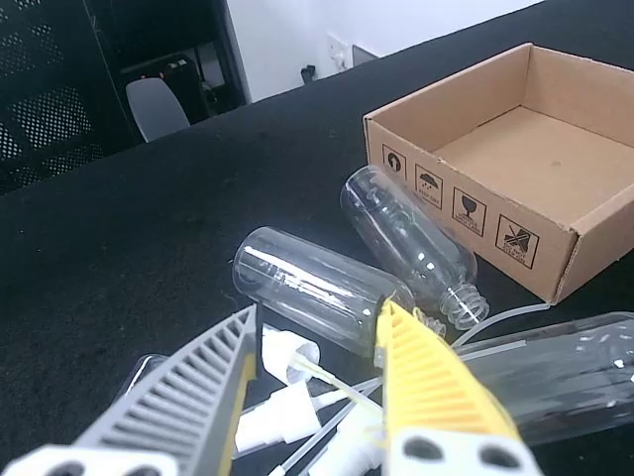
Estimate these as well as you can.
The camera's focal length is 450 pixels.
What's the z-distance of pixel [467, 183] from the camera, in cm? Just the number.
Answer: 27.9
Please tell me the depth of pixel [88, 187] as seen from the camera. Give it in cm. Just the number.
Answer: 43.8
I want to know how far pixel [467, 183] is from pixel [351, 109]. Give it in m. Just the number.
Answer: 0.219
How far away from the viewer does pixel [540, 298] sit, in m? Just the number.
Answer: 0.264
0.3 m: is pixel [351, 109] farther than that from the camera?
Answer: yes
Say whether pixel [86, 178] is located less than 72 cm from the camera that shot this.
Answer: yes
